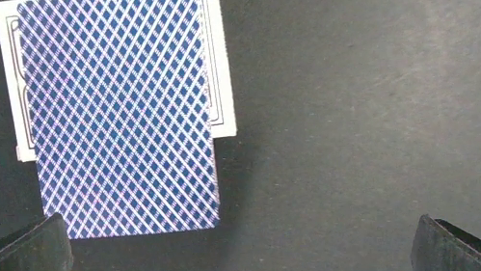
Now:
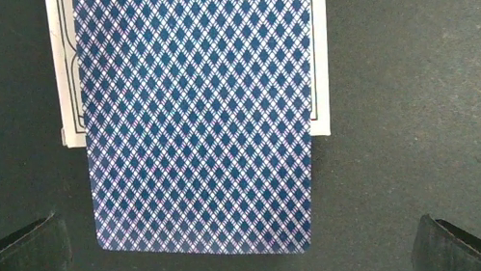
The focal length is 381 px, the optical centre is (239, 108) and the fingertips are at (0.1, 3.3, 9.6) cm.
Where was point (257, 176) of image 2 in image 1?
[172, 167]
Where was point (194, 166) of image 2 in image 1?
[122, 163]
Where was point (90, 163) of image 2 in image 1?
[39, 168]
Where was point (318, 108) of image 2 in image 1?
[223, 114]
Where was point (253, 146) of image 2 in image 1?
[166, 144]
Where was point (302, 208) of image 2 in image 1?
[209, 191]
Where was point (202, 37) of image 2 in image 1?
[122, 63]
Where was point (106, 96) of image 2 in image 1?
[49, 113]
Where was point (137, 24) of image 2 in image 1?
[71, 56]
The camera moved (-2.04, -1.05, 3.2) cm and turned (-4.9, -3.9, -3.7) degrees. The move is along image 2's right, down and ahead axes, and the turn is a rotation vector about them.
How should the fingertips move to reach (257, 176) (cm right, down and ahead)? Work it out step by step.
Same point in image 1: (172, 167)
Lens distortion: small
With the camera's turn undone = (172, 167) rotated by (4.9, 3.9, 3.7) degrees = (196, 130)
Parallax in x = 196 - 257 = -61 px
Pixels from centre = 196 - 239 = -43 px
Depth = (focal length · move right - pixels from centre · move ahead) / parallax = (381 · (-2.04) - (-43) · 3.2) / (-61) = (-777.24 - (-137.6)) / (-61) = -639.64 / (-61) = 10.5 cm
Right of the camera = (x - centre x) · depth / focal length = (257 - 239) · 10.5 / 381 = 0.5 cm
Down from the camera = (y - centre y) · depth / focal length = (176 - 108) · 10.5 / 381 = 1.9 cm
From the fingertips = (right, down, depth) - fingertips = (0.5, 1.9, 10.5) - (0.1, 3.3, 9.6) = (0.4, -1.4, 0.9) cm
Is that point where the fingertips would close? maybe
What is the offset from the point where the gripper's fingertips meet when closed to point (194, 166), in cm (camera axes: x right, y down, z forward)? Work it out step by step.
Same point in image 1: (122, 163)
Lens distortion: small
With the camera's turn undone = (122, 163) rotated by (4.9, 3.9, 3.7) degrees = (148, 123)
Parallax in x = 148 - 194 = -46 px
Pixels from centre = 148 - 239 = -91 px
Depth = (focal length · move right - pixels from centre · move ahead) / parallax = (381 · (-2.04) - (-91) · 3.2) / (-46) = (-777.24 - (-291.2)) / (-46) = -486.04 / (-46) = 10.6 cm
Right of the camera = (x - centre x) · depth / focal length = (194 - 239) · 10.6 / 381 = -1.3 cm
Down from the camera = (y - centre y) · depth / focal length = (166 - 108) · 10.6 / 381 = 1.6 cm
From the fingertips = (right, down, depth) - fingertips = (-1.3, 1.6, 10.6) - (0.1, 3.3, 9.6) = (-1.4, -1.7, 1.0) cm
Is that point where the fingertips would close? no
